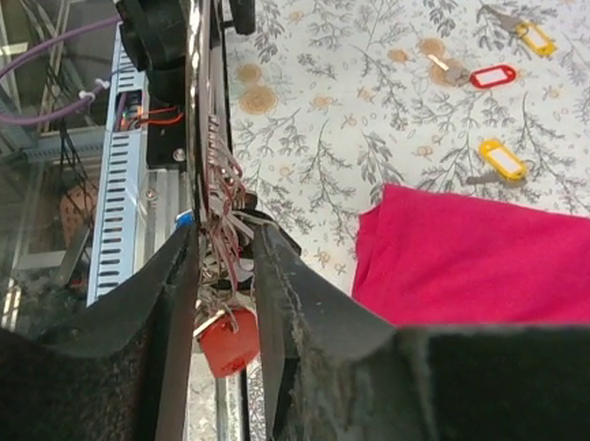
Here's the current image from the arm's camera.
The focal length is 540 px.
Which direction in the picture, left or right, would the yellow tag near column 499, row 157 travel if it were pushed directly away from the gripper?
right
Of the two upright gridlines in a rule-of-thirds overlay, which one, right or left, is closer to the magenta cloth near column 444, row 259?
right
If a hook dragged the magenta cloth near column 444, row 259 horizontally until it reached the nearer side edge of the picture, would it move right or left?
right
